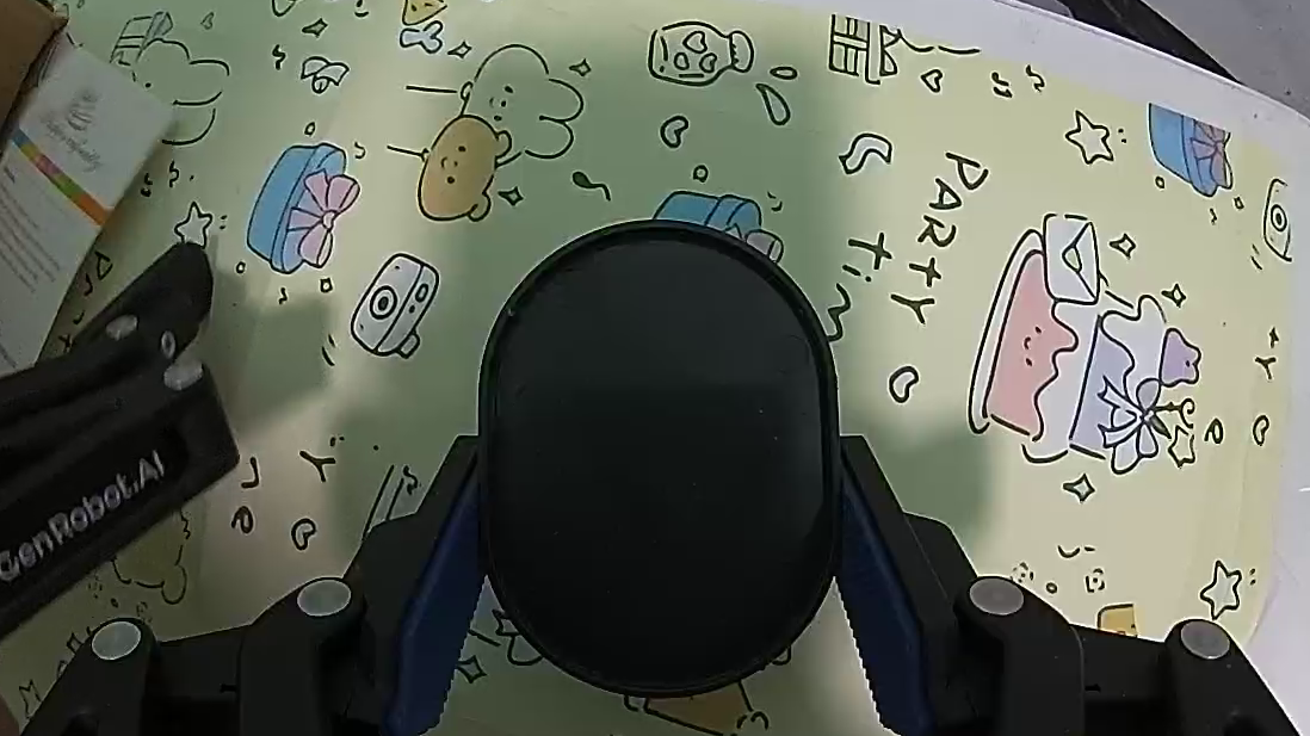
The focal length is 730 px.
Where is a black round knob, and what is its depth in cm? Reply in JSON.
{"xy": [657, 419], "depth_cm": 11.2}
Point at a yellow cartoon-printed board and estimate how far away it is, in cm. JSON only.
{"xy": [1042, 273], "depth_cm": 15.4}
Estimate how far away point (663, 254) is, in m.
0.12
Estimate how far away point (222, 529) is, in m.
0.14
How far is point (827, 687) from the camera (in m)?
0.13
